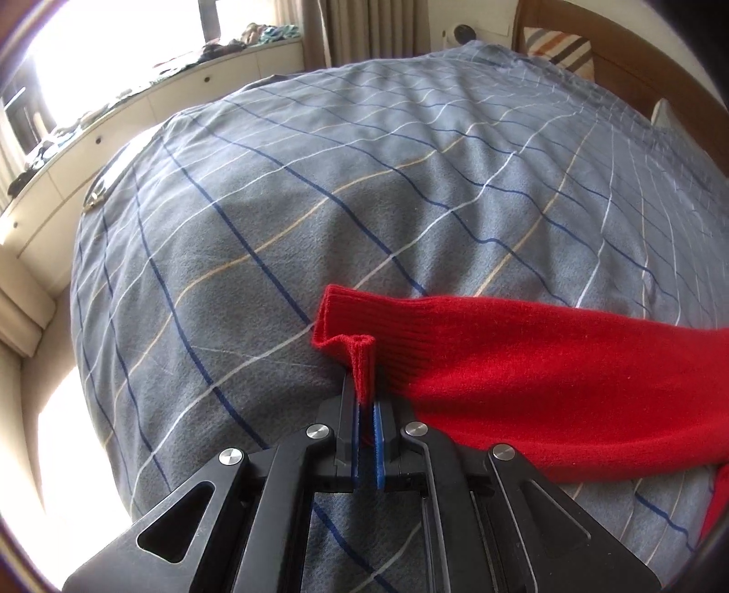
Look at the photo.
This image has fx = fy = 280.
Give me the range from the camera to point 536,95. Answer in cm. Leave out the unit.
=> 37.1
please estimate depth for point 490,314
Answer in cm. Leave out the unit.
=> 9.6
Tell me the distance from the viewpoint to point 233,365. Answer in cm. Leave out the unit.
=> 9.8
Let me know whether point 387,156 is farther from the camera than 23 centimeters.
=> Nope.
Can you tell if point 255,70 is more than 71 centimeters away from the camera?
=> Yep.
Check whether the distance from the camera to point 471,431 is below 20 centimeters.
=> Yep.
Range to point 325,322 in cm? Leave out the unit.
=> 10.1
